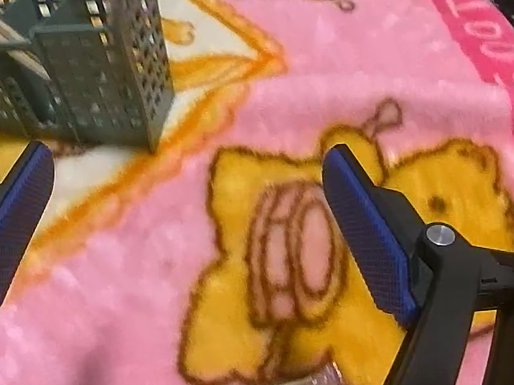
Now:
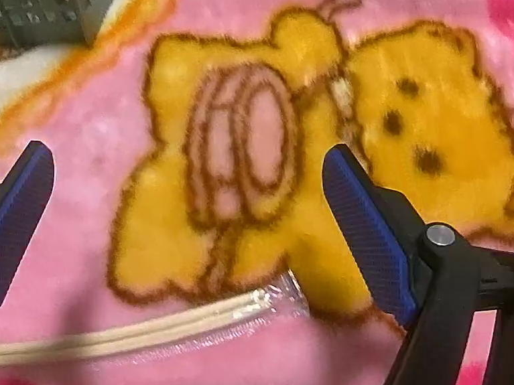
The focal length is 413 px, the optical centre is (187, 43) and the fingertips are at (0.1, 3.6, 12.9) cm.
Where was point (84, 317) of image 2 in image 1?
out of view
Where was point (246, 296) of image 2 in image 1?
[297, 382]
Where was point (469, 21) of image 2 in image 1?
[494, 138]
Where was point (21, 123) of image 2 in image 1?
[89, 223]
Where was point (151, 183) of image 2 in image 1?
[216, 287]
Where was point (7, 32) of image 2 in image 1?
[69, 129]
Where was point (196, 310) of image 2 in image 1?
out of view
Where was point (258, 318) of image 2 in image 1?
out of view
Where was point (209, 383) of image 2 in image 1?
out of view
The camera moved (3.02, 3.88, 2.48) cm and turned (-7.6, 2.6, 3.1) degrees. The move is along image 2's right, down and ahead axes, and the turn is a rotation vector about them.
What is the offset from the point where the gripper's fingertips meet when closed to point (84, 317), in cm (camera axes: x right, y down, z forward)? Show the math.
Same point in image 1: out of view, so can't triangulate
Depth ≈ 13.9 cm
Right of the camera ≈ -4.3 cm
Down from the camera ≈ 11.3 cm
From the fingertips = (right, down, depth) − fingertips = (-4.3, 11.3, 13.9) − (0.1, 3.6, 12.9) = (-4.4, 7.7, 1.0) cm
Between the fingers? no
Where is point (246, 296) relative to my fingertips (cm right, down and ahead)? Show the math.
Same point in image 1: (297, 382)
Lens distortion: too large to triangulate
Depth ≈ 13.5 cm
Right of the camera ≈ 2.3 cm
Down from the camera ≈ 9.7 cm
From the fingertips = (right, down, depth) − fingertips = (2.3, 9.7, 13.5) − (0.1, 3.6, 12.9) = (2.2, 6.1, 0.6) cm
Between the fingers? no
